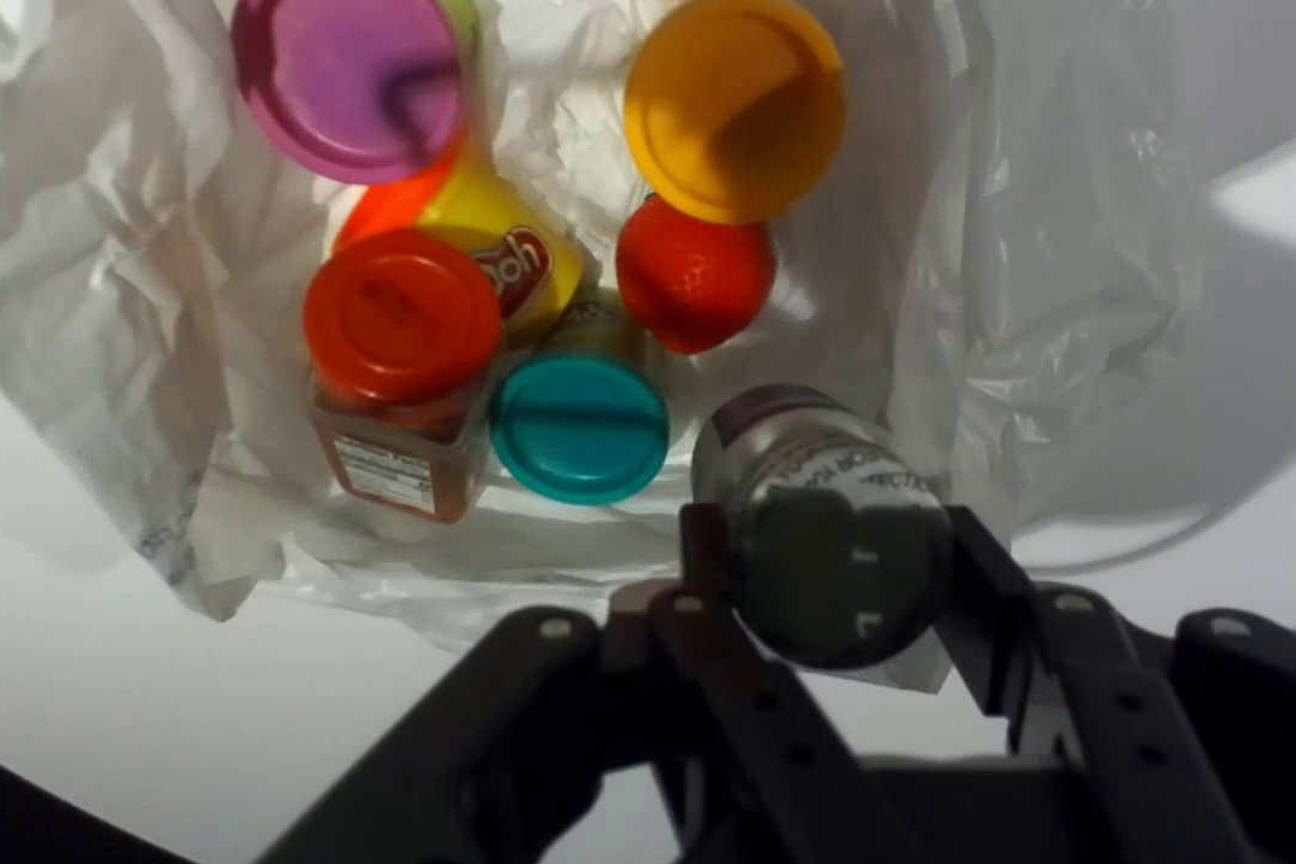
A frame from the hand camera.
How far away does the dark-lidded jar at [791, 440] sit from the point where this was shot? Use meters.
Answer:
0.159 m
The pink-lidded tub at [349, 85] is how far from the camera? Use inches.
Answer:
7.8 in
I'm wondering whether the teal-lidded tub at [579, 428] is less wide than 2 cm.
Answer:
no
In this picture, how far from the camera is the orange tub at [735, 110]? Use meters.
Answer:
0.201 m
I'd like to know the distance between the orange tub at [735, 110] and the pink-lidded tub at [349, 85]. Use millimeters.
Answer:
87 mm
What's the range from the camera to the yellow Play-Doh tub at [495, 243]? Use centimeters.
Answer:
23.3 cm
